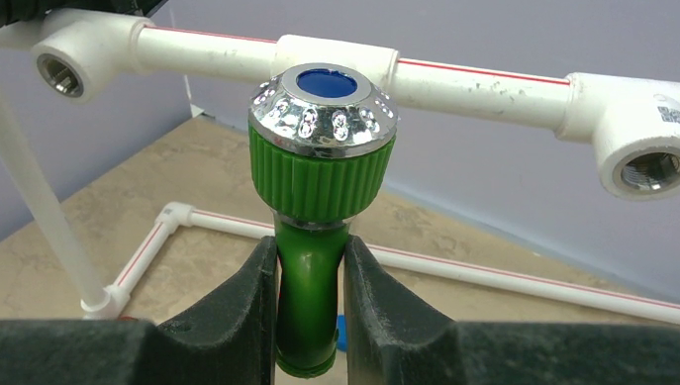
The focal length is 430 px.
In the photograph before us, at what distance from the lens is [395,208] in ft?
2.33

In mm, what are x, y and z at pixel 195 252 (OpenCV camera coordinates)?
(-212, 89, 618)

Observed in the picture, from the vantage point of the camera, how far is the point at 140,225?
2.146 feet

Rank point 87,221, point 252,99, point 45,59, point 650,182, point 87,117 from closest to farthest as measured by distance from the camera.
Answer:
point 252,99 → point 650,182 → point 45,59 → point 87,221 → point 87,117

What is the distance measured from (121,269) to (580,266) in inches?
26.03

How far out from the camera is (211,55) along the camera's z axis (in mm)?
235

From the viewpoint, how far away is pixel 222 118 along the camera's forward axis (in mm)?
895

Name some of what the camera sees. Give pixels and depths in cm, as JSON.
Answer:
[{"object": "fitting", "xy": [384, 60], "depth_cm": 22.0}, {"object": "green tap", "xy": [322, 169], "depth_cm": 10.4}]

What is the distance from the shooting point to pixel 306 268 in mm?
126

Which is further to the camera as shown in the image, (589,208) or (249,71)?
(589,208)

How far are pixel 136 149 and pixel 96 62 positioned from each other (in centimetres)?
65.6

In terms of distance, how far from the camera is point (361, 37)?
2.037 feet

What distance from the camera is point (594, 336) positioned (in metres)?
0.04

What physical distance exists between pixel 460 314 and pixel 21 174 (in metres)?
0.51

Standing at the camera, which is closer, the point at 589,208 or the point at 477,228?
the point at 589,208

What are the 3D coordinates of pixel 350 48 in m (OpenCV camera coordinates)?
(0.005, -0.074, 0.225)

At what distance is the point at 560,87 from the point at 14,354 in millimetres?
232

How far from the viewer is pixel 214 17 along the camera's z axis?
74.1 centimetres
